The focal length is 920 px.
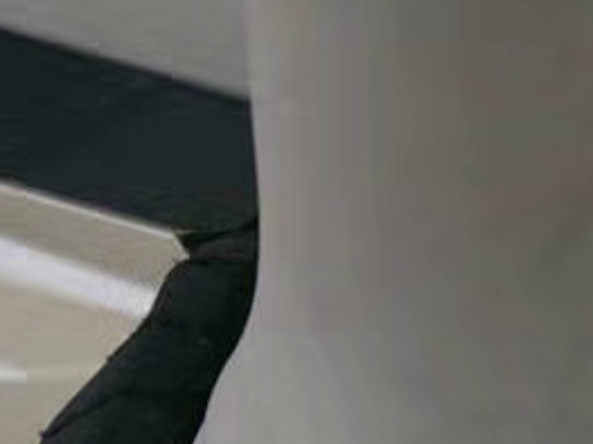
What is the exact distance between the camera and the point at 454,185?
54mm

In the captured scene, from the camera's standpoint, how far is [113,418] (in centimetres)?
7.1

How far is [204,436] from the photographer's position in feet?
0.223

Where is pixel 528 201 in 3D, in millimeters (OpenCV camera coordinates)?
(13, -1, 52)

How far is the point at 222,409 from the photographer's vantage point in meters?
0.067

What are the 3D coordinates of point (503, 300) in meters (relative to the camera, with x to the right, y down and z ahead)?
(0.013, 0.005, 0.056)

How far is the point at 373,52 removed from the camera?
54 millimetres

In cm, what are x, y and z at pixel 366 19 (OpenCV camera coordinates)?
(0.4, -1.2, 5.3)

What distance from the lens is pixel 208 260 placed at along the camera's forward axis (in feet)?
0.288

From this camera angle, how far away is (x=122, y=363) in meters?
0.075

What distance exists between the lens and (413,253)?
0.189 ft

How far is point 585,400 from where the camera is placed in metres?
0.055
